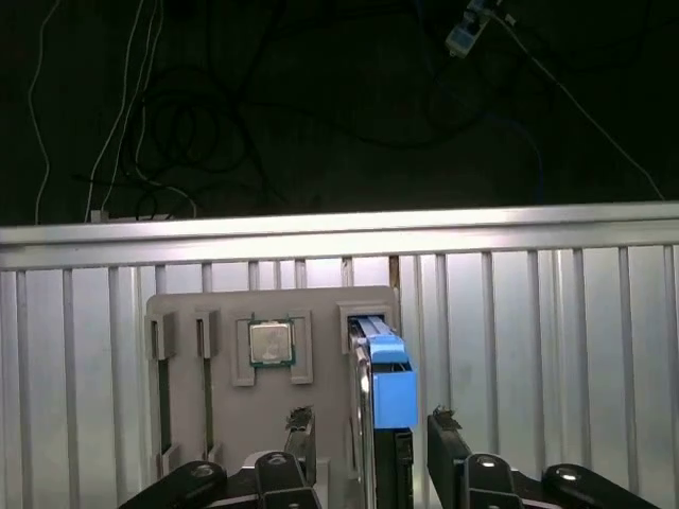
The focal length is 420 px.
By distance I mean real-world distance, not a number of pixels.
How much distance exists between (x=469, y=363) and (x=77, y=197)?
1.247m

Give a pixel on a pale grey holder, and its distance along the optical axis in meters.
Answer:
(325,318), 0.349 meters

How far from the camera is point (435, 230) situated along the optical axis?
1.181 feet

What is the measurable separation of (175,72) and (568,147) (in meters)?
1.147

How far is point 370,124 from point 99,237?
0.955 meters

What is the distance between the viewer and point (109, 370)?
1.159 feet

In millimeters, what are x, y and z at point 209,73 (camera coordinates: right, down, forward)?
(-371, -531, 1192)

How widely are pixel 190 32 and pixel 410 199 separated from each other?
0.791m

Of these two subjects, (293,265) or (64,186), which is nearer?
(293,265)

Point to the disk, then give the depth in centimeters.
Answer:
(392,387), 19.8 centimeters

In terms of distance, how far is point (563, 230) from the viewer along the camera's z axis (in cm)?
36.0

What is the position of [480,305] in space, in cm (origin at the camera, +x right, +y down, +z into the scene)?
(12.1, 4.0, 35.9)

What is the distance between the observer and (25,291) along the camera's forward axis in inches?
13.94

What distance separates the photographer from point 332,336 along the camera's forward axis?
34.8 cm

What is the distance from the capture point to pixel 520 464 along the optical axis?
1.173 feet

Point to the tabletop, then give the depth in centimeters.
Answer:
(530, 349), 35.9 centimeters

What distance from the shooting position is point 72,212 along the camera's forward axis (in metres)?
1.209

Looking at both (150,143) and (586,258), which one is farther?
(150,143)

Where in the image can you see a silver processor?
(271, 343)

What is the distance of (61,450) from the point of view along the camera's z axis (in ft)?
1.155

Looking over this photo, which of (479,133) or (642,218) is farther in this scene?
(479,133)
